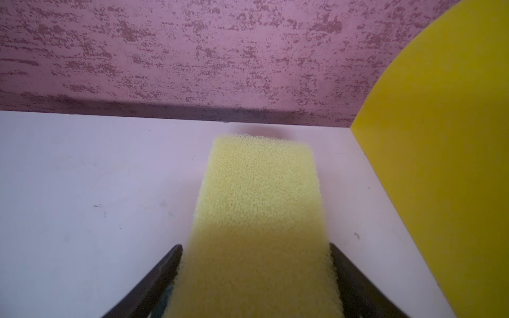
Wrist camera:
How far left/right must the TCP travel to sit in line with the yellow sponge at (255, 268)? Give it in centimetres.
right: 0.3 cm

